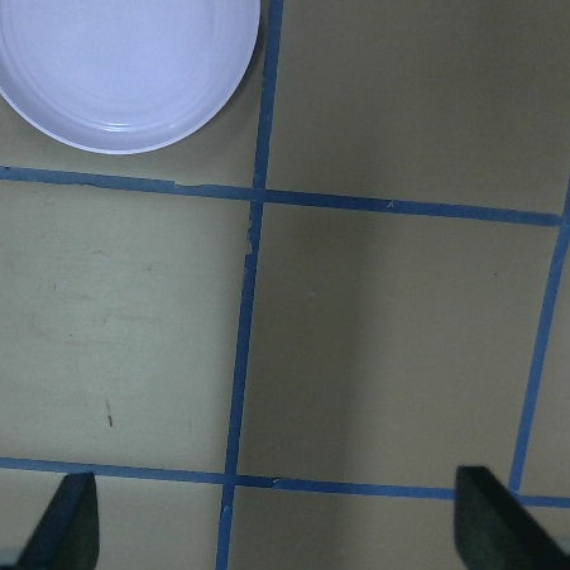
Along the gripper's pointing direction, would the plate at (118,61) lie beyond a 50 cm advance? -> no
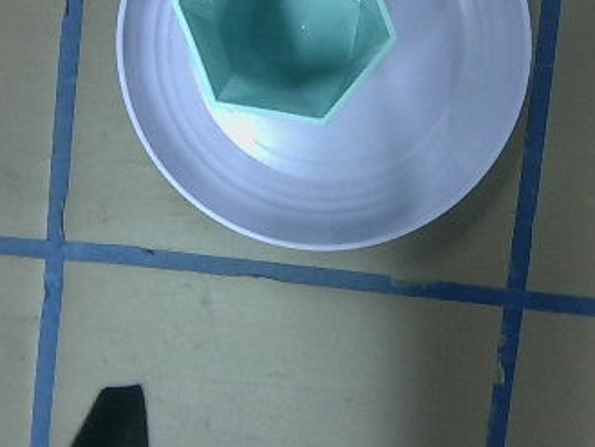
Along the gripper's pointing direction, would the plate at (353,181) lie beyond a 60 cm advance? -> no
